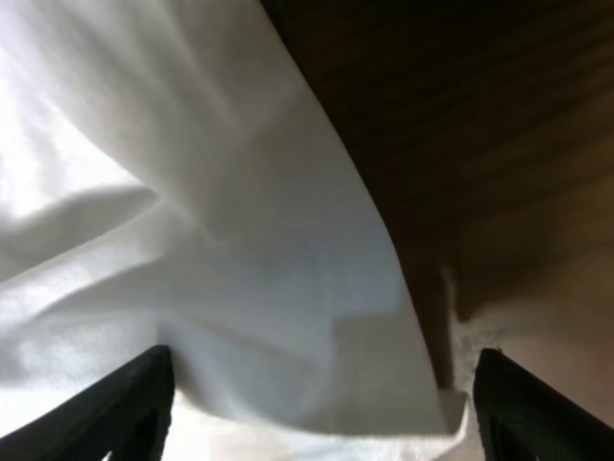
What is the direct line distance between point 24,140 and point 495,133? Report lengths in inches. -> Around 4.4 inches, point to point.
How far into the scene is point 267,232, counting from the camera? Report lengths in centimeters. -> 10.2 centimeters or so.
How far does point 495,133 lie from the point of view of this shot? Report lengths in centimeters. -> That's 9.0 centimeters.
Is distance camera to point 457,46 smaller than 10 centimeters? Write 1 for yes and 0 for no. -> 1
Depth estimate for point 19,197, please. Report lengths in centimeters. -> Its depth is about 11.2 centimeters.
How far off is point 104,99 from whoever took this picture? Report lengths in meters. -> 0.095 meters.
